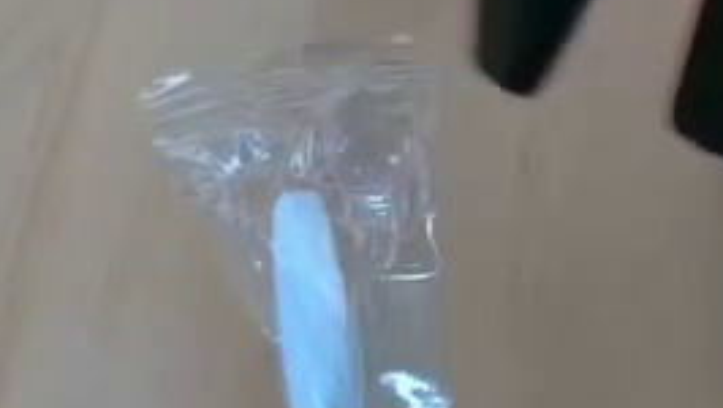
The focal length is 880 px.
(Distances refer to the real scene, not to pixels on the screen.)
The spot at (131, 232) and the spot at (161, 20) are 5.1 centimetres apart.
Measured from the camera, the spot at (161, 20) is 19.8 centimetres away.
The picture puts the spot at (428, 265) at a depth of 18.4 centimetres.
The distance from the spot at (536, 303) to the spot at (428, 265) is 2.4 centimetres.
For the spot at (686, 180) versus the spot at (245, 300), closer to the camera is the spot at (245, 300).
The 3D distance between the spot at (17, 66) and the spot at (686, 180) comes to 14.8 centimetres.
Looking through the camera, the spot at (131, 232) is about 17.5 centimetres away.
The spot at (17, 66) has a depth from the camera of 18.7 centimetres.
